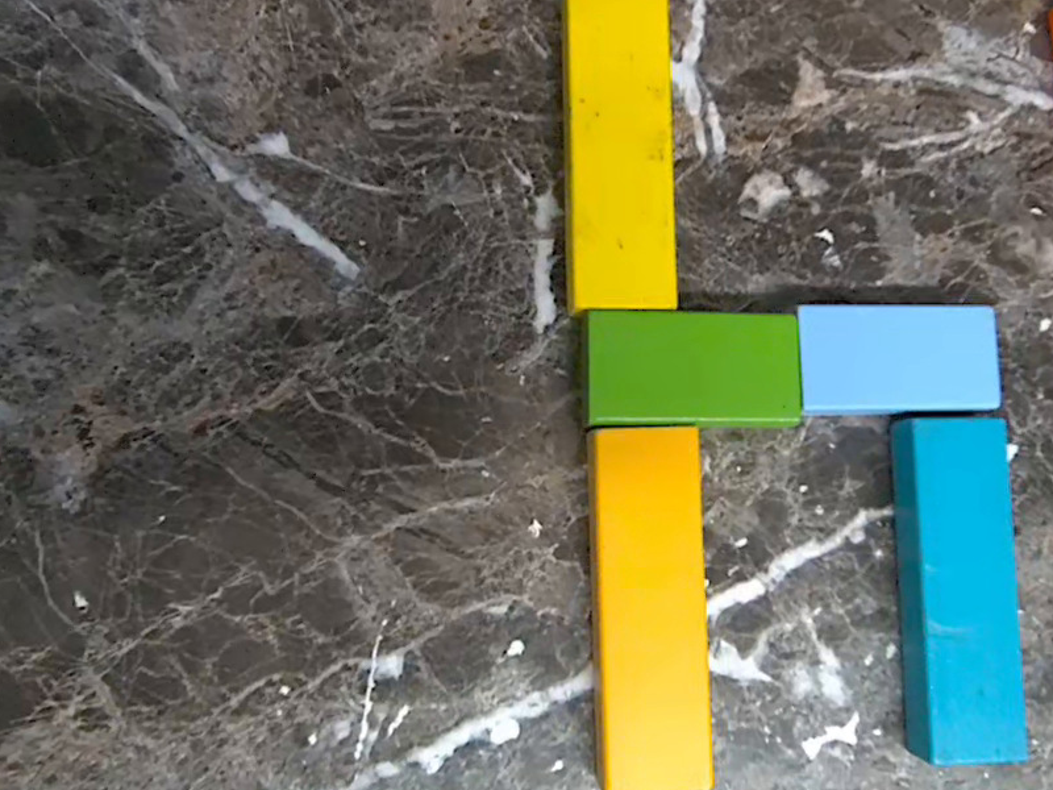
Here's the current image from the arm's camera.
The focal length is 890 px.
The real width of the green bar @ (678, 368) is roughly 0.029 m.
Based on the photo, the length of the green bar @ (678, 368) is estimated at 0.060 m.
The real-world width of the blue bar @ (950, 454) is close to 0.033 m.
